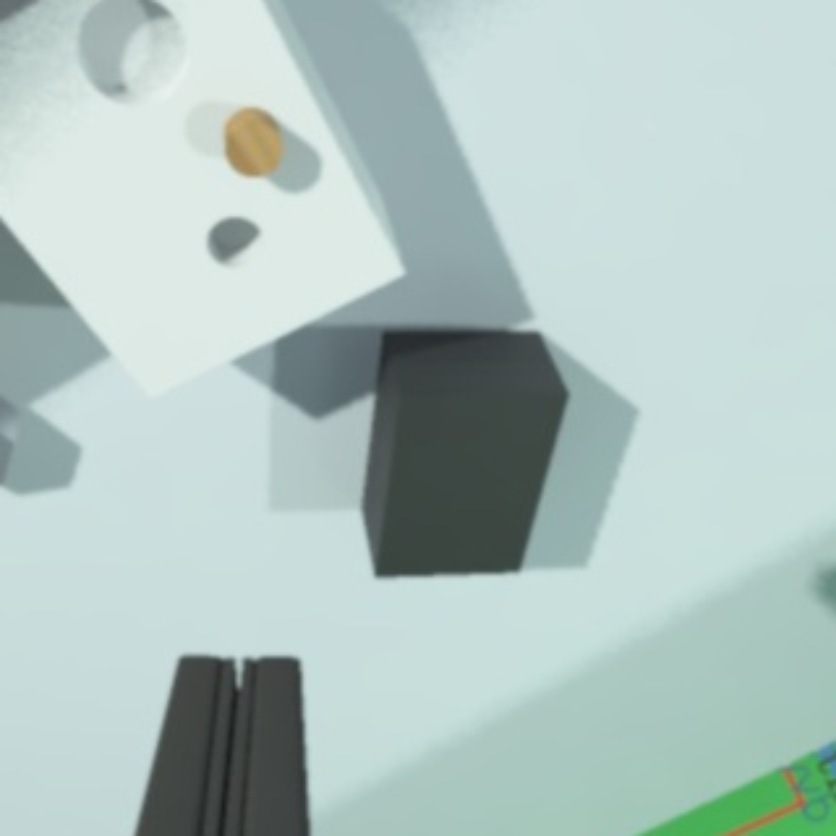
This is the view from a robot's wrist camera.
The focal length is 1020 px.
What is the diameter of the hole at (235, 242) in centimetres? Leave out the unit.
1.4
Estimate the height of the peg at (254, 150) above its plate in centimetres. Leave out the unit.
0.9
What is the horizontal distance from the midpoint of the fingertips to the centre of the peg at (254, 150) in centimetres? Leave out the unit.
1.2
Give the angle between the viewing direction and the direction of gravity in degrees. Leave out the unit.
40
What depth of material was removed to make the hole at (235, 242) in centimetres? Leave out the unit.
1.2
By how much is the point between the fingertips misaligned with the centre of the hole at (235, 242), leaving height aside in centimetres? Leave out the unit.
2.2
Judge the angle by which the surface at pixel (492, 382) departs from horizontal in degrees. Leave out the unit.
88
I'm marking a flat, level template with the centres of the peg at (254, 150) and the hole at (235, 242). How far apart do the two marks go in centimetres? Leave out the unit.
2.8
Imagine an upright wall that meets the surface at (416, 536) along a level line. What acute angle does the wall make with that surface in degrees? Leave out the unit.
90
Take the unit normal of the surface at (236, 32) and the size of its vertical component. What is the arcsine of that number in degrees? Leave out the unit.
90
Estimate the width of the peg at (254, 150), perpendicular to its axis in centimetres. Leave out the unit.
1.3
